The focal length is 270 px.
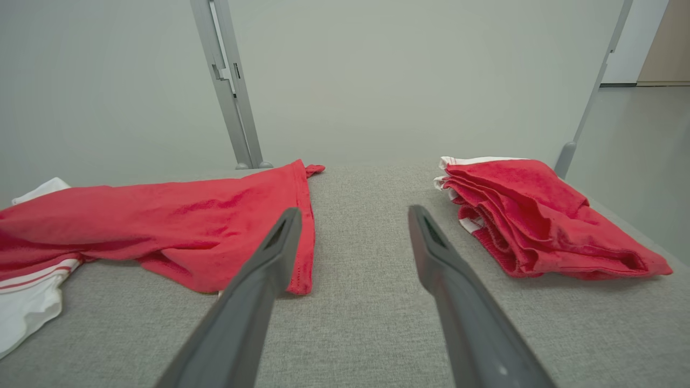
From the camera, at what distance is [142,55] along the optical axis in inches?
24.33

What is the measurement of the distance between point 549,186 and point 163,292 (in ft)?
1.307

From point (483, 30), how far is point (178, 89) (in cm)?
76.8

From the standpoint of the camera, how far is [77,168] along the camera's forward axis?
0.752 m

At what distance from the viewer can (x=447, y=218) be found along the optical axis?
295 mm

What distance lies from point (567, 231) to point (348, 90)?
23.25 inches

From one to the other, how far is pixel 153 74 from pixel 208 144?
20.6cm

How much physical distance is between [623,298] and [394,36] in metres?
0.633

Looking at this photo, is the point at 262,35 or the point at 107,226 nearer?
the point at 107,226

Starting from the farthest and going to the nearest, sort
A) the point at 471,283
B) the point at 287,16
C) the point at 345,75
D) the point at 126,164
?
1. the point at 126,164
2. the point at 345,75
3. the point at 287,16
4. the point at 471,283

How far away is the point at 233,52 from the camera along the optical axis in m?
0.629

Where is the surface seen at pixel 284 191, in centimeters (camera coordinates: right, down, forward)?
(-7.5, 0.0, 34.0)

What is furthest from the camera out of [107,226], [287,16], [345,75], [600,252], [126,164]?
[126,164]

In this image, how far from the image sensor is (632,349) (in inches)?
6.78

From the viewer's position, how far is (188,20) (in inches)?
23.20

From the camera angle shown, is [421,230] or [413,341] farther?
[413,341]

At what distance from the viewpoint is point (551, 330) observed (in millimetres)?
187

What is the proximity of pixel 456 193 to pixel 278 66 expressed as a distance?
551 millimetres

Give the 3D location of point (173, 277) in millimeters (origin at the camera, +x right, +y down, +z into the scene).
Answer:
(-151, 77, 234)

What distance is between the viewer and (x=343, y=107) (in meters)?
0.708

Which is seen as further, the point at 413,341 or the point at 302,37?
the point at 302,37

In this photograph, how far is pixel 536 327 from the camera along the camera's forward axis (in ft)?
0.622

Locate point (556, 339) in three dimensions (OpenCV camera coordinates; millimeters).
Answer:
(152, 105, 182)
